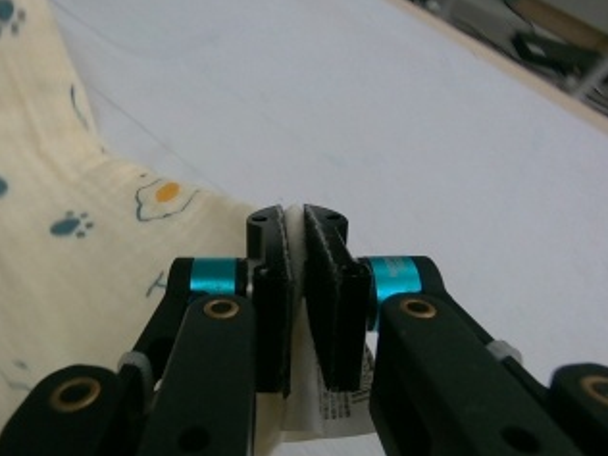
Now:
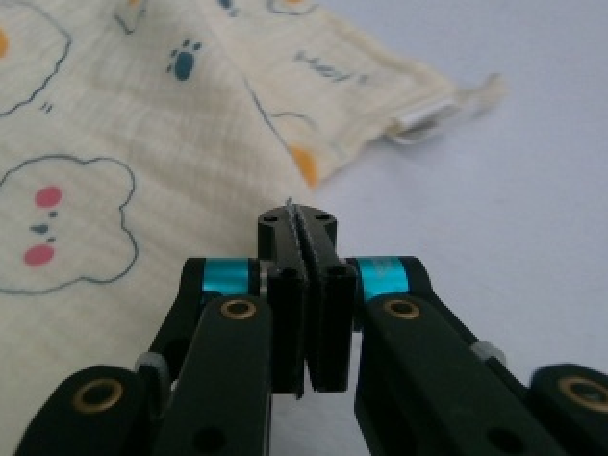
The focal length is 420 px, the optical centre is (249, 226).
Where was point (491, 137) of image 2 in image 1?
[417, 172]
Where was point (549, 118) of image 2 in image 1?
[460, 167]
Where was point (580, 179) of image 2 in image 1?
[472, 211]
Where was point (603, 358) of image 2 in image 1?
hidden
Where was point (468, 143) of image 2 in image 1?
[400, 173]
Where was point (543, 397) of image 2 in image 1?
on the gripper
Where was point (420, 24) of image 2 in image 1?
[382, 85]
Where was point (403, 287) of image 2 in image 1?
on the gripper
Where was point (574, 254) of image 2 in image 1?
[457, 257]
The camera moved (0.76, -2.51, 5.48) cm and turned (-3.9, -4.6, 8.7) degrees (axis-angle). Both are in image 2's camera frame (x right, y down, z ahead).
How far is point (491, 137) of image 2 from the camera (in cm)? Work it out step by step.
Same point in image 1: (417, 172)
Lens distortion: small
Corrected for the turn = (417, 172) rotated by (3.9, 4.6, -8.7) degrees = (447, 111)
Parallax in x = 447 − 491 = -44 px
Pixels from centre = 447 − 249 = 198 px
Depth = (focal length × move right − pixels from centre × move ahead) ÷ parallax = (420 × 0.76 − 198 × 5.48) ÷ (-44) = (319.2 − 1085.04) ÷ (-44) = -765.84 ÷ (-44) = 17.4 cm
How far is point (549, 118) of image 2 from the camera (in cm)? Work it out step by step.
Same point in image 1: (460, 167)
Lens distortion: small
Corrected for the turn = (460, 167) rotated by (3.9, 4.6, -8.7) degrees = (493, 98)
Parallax in x = 493 − 549 = -56 px
Pixels from centre = 493 − 249 = 244 px
Depth = (focal length × move right − pixels from centre × move ahead) ÷ parallax = (420 × 0.76 − 244 × 5.48) ÷ (-56) = (319.2 − 1337.12) ÷ (-56) = -1017.92 ÷ (-56) = 18.2 cm
